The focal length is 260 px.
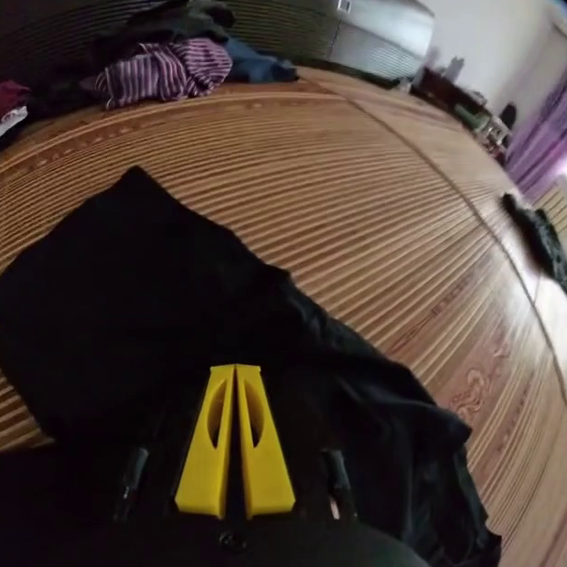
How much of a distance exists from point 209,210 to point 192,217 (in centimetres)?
2.5

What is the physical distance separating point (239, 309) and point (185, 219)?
0.412 ft

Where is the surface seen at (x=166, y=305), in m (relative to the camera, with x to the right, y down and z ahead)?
(-0.103, 0.017, 0.215)

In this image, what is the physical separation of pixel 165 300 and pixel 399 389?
236 mm

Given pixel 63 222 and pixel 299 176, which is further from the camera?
pixel 299 176

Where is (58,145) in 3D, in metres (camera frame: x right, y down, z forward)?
(-0.368, -0.268, 0.315)

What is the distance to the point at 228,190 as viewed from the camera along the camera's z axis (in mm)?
322

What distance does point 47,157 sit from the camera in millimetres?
295

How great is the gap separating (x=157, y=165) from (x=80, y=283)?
0.668 ft

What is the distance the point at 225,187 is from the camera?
1.066ft

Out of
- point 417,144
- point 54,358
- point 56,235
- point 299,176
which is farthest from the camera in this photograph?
point 417,144

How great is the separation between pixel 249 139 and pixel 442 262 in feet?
1.191

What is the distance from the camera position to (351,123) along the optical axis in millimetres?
572

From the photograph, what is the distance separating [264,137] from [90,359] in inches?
16.64

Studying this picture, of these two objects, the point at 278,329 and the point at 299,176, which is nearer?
the point at 278,329

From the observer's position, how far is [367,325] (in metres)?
0.271

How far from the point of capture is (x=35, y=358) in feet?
0.508

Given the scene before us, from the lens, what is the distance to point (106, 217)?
25.0cm

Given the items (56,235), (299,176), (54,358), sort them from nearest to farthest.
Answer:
(54,358) → (56,235) → (299,176)

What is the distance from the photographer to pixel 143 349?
0.616ft

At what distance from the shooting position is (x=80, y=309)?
0.190m

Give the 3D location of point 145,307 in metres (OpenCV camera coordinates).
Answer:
(-0.121, 0.018, 0.208)
